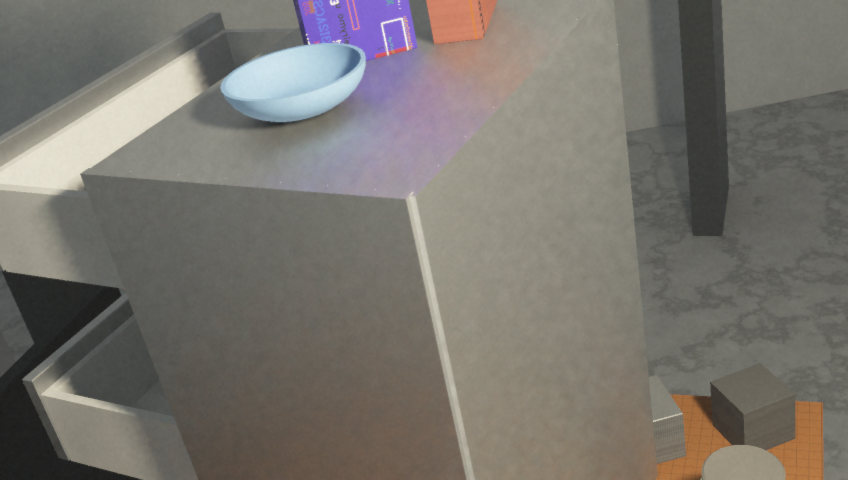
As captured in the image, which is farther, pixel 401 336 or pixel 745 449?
pixel 745 449

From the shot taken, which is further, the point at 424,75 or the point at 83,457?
the point at 83,457

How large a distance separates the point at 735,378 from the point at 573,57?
0.467 meters

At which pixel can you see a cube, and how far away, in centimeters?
[753, 408], 100.4 centimeters

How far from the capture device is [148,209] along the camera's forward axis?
2.107ft

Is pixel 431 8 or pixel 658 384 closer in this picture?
pixel 431 8

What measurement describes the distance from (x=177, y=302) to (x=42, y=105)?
9.211 feet

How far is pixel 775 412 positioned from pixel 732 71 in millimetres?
2530

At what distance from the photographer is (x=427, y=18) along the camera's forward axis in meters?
0.802

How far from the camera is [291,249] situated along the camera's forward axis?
602mm

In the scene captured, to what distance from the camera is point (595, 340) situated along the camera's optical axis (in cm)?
82.4

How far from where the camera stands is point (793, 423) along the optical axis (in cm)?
102.9

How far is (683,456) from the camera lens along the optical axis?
3.428 ft

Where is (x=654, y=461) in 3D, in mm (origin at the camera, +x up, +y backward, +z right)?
(-218, -1015, 227)

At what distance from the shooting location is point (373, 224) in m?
0.562

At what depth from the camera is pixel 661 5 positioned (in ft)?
10.585

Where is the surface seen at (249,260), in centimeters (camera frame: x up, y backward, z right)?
(-1.2, -62.4, -10.6)

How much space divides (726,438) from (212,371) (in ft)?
1.922
